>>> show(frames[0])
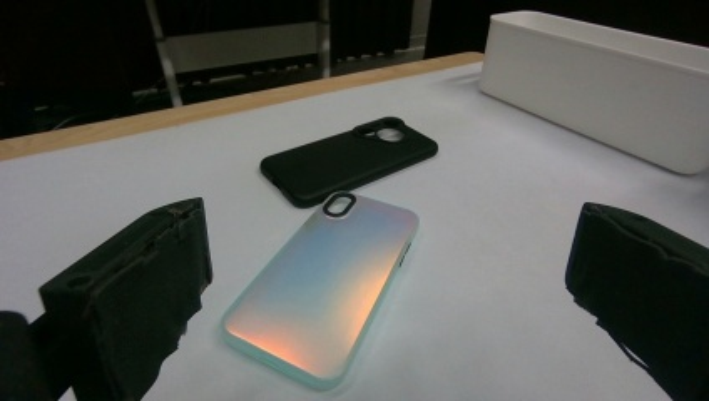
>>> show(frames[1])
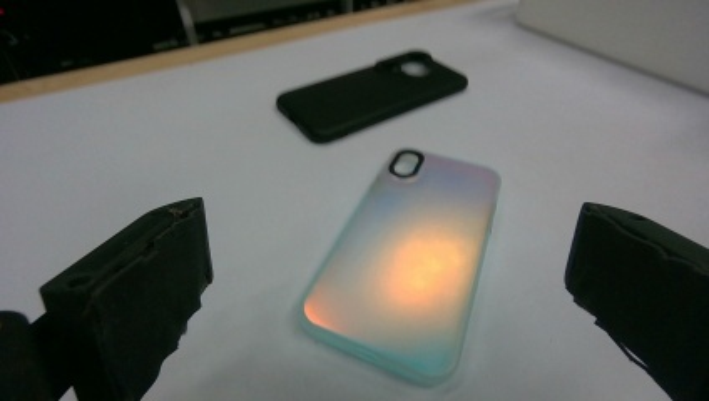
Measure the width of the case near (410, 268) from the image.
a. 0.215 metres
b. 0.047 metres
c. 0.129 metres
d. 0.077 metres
d.
